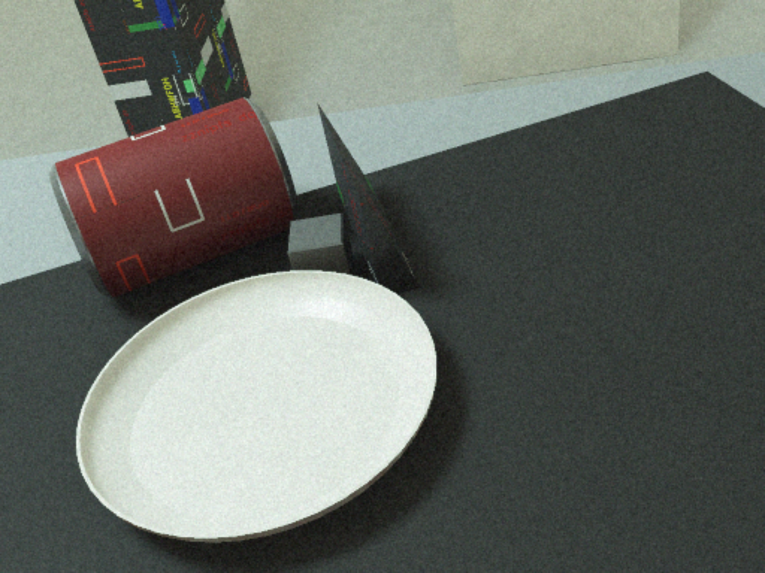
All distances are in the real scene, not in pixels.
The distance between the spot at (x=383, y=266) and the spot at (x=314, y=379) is 67 mm.
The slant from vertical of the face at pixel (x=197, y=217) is 8°.
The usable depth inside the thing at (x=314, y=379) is 14 mm.
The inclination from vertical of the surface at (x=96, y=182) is 61°.
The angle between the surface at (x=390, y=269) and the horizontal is 90°.
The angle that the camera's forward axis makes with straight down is 52°.
